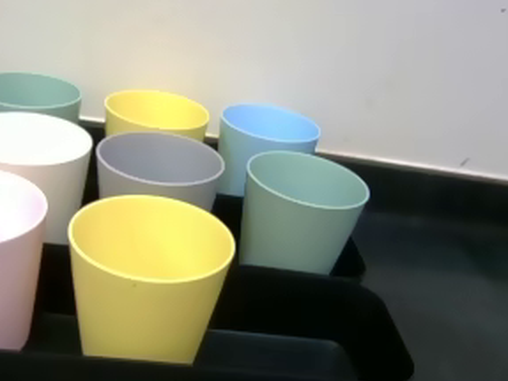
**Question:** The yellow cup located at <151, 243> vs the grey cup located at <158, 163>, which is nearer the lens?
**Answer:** the yellow cup

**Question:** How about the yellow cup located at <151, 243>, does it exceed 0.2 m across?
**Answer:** no

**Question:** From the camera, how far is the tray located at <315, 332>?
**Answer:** 0.358 m

